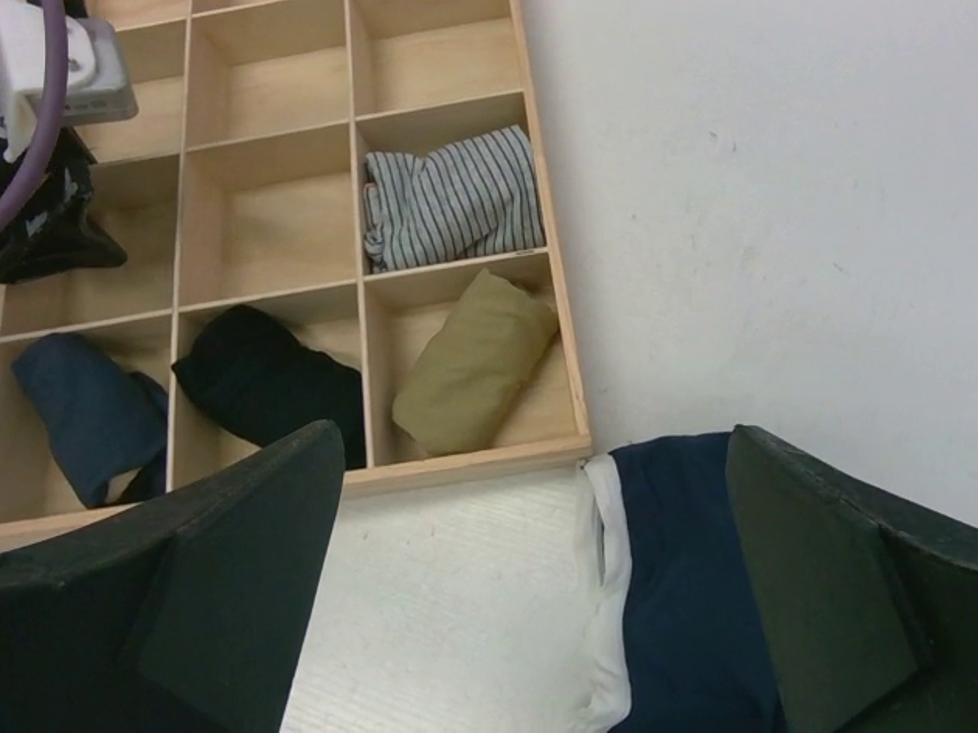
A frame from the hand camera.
1. how far sideways is the navy fabric seen at (694, 640) from the tool tip
(in cm)
7.8 cm to the right.
2. Estimate the left/right move needed to align the gripper with the wooden compartment tray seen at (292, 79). (in cm)
18.2 cm to the left.
